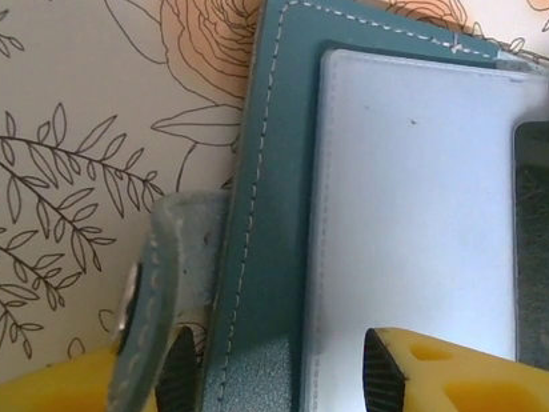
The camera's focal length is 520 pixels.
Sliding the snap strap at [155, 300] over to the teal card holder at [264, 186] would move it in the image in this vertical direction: up.
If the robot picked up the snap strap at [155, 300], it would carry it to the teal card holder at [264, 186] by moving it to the right in the frame.
